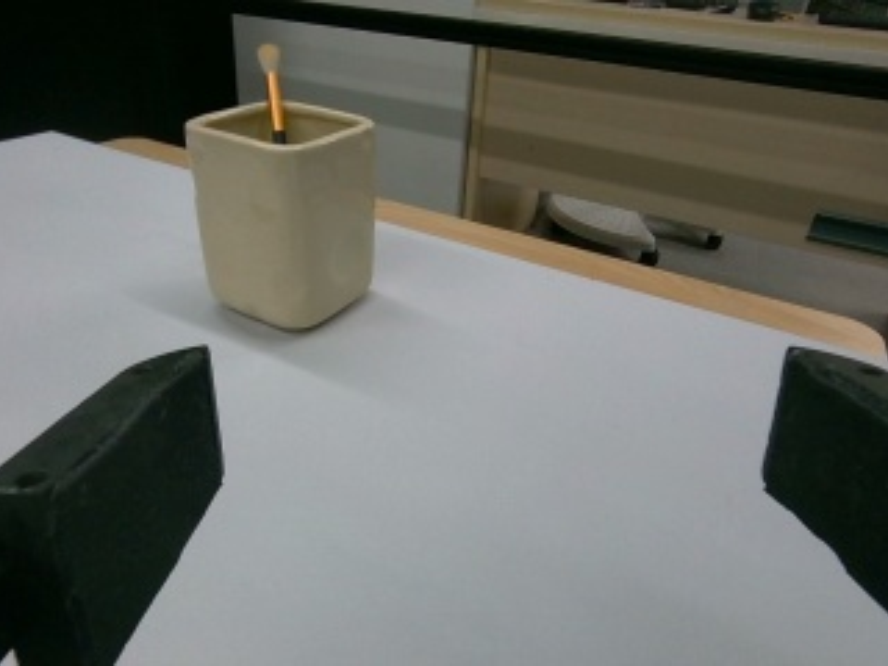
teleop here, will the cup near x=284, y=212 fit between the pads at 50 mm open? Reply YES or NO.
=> NO
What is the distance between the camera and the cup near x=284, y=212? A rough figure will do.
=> Relative to the camera, the cup near x=284, y=212 sits at a depth of 29 cm.
